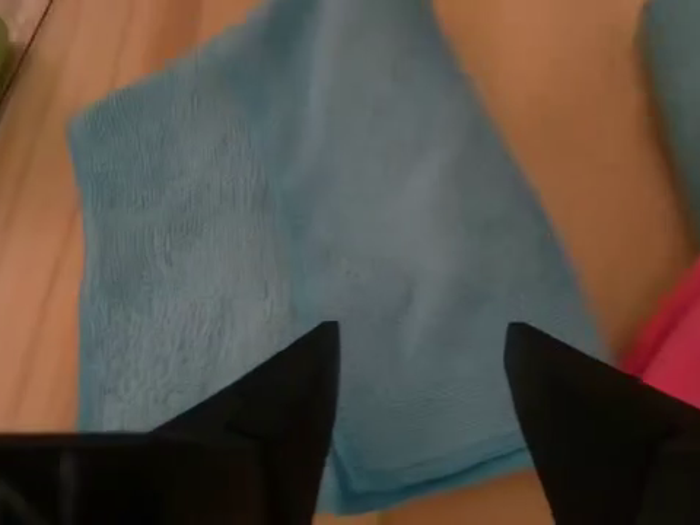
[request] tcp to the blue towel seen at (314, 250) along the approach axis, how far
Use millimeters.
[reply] Still 83 millimeters.
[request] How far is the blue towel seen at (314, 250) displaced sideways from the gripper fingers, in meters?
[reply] Should be 0.041 meters left.
